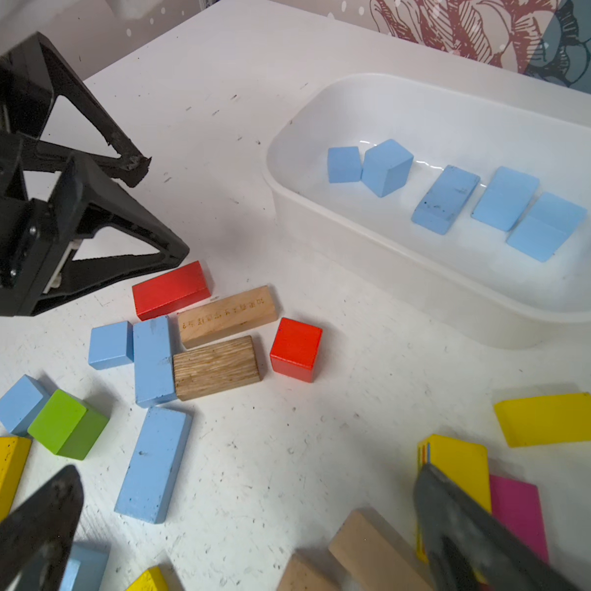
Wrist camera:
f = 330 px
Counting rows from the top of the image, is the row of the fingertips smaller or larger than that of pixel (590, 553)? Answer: The row number is smaller for the fingertips.
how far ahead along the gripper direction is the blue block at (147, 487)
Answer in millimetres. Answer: 69 mm along the approach axis.
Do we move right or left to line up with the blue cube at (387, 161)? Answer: That's right.
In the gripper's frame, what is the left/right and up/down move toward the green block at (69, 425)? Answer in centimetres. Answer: In gripper coordinates, pointing the fingers straight at the green block at (69, 425) calls for a shift of 12 cm left and 8 cm down.
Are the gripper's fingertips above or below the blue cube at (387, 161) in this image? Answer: In the image, the gripper's fingertips are below the blue cube at (387, 161).
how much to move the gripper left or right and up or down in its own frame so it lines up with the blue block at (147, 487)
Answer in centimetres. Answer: To line the gripper up with the blue block at (147, 487) in its own frame, it should move 6 cm left and 10 cm down.
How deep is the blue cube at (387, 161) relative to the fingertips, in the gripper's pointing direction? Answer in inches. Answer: About 10 in.
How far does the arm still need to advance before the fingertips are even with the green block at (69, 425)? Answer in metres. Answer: The green block at (69, 425) is 0.09 m ahead.
